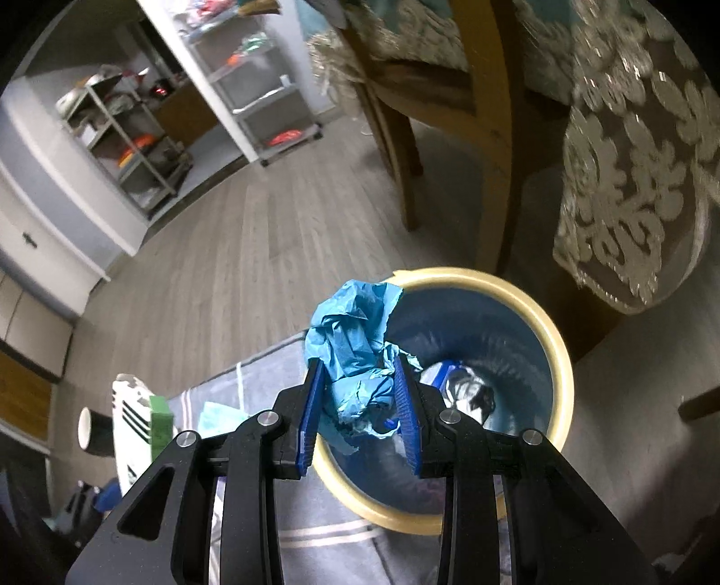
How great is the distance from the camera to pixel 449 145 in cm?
82.9

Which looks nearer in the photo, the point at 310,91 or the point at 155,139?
the point at 310,91

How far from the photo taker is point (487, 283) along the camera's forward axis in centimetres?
25.7

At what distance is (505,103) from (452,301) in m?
0.214

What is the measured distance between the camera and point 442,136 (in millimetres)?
870

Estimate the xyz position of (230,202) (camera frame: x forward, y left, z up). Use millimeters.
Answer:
(1156, 618, 446)

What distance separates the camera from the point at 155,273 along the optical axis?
1.125 meters

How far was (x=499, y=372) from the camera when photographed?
36.4cm

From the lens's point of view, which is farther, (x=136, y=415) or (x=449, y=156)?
(x=449, y=156)

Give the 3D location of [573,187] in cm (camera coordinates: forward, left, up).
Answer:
(13.7, -14.6, 7.4)

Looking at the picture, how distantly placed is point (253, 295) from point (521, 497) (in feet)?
2.604

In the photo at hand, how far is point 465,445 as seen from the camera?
0.063m

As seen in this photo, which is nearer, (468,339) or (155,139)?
(468,339)

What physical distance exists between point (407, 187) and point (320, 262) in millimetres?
300

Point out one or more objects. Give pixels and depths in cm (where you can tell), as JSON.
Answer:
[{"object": "bin stand chair legs", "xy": [499, 135], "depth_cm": 19.0}, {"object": "rug", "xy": [323, 549]}, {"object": "patterned tablecloth", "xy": [630, 179]}, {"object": "medicine box", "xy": [134, 418]}, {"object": "cup", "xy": [92, 432]}]

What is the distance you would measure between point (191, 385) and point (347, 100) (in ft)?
3.025

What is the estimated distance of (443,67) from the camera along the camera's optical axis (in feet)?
0.809

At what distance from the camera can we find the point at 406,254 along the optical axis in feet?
2.126
